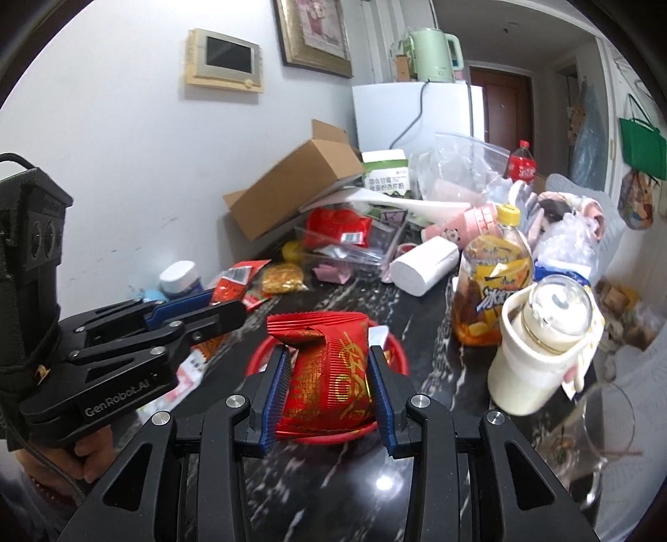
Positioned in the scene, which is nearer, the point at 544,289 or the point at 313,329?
the point at 313,329

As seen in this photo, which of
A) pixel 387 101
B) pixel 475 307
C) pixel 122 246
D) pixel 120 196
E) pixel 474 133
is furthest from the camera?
pixel 387 101

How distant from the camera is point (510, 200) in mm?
454

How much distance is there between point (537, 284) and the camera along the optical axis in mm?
198

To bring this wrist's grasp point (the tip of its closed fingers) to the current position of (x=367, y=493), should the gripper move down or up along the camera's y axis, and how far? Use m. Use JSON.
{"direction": "down", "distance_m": 0.174}

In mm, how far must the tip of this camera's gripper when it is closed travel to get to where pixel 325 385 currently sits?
41

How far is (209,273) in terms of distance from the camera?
538mm

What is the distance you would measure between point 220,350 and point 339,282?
250 millimetres

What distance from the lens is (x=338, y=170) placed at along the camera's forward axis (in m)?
0.413

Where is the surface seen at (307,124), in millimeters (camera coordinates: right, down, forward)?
(-70, -531, 733)

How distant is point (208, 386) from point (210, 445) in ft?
1.068

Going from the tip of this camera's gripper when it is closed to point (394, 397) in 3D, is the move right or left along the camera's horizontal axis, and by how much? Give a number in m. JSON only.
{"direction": "right", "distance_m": 0.021}

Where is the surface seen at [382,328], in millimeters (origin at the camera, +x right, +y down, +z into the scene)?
(62, 50, 285)

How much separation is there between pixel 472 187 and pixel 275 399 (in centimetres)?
60.2

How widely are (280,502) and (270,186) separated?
0.473 metres

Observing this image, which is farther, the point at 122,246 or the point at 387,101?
the point at 387,101

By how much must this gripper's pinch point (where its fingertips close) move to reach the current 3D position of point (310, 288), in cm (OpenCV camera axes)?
(-3.5, -2.9, 36.4)

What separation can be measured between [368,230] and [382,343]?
0.287m

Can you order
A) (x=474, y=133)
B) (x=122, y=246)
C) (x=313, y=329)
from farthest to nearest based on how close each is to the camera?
(x=474, y=133) → (x=122, y=246) → (x=313, y=329)

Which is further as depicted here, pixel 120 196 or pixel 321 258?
pixel 321 258

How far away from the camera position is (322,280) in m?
0.510

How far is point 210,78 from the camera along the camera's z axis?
36.6 cm

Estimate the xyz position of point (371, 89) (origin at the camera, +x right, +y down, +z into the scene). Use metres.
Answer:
(0.165, -0.744, 0.759)

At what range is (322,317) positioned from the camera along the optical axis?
0.114 m

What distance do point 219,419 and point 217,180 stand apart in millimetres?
555

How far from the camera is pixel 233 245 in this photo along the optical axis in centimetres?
58.7

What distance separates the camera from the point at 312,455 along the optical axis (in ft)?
0.781
